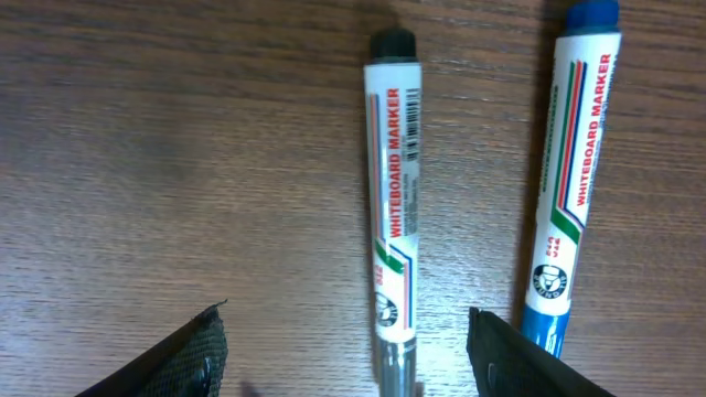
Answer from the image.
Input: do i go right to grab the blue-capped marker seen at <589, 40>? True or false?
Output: true
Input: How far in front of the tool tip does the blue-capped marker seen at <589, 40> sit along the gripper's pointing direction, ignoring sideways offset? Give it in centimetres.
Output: 3.7 centimetres
